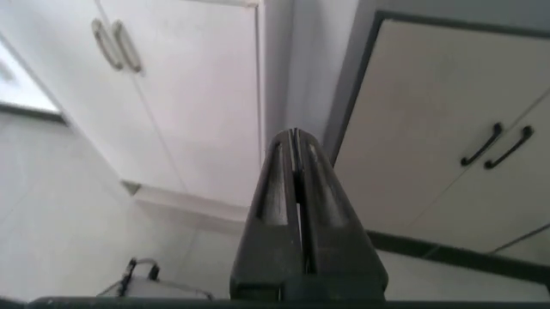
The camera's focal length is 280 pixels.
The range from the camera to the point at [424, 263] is 106.0 centimetres.
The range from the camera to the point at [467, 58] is 46.5 centimetres.
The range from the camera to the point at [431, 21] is 42.6 centimetres.
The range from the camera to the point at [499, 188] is 76.2 centimetres.
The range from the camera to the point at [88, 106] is 78.5 centimetres.
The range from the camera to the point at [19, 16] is 55.5 centimetres.
